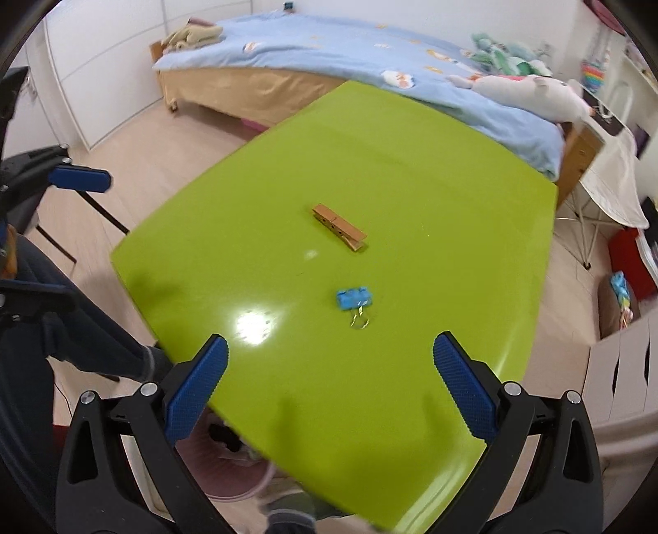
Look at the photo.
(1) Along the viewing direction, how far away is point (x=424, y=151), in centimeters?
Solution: 32.7 centimeters
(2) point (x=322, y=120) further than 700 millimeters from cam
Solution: no
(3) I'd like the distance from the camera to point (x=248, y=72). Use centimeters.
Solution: 62.5 centimeters
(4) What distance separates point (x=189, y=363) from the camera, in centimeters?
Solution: 8.2 centimeters
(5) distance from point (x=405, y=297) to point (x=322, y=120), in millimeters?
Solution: 308 millimeters
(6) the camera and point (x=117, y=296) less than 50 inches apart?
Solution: yes
